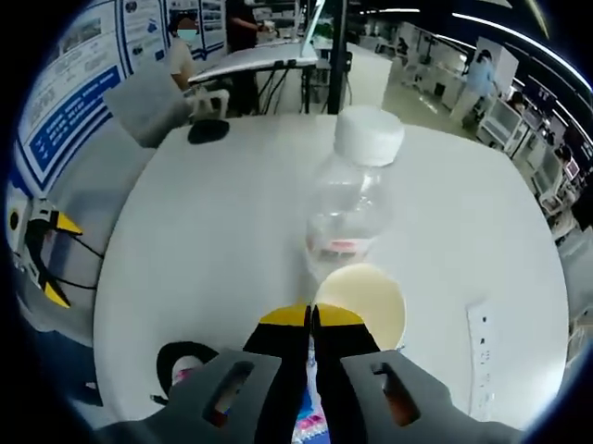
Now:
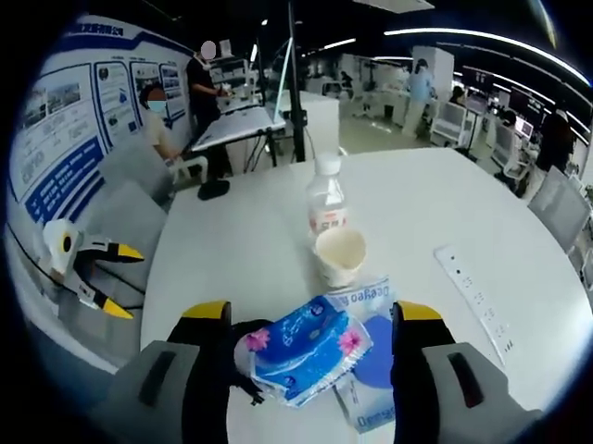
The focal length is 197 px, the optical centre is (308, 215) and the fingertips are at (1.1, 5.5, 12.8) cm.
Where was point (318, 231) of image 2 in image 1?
[316, 257]
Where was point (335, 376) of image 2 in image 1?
out of view
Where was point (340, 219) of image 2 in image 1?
[359, 252]
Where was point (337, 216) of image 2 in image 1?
[355, 248]
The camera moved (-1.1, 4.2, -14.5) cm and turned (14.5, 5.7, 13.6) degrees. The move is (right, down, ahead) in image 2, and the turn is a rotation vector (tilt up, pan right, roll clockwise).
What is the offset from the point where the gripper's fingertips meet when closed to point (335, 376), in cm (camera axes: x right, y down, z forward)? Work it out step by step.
In image 1: out of view, so can't triangulate
Estimated depth ≈ 17.1 cm
Right of the camera ≈ 3.2 cm
Down from the camera ≈ 18.9 cm
From the fingertips = (right, down, depth) - fingertips = (3.2, 18.9, 17.1) - (1.1, 5.5, 12.8) = (2.1, 13.4, 4.3) cm
Between the fingers? no
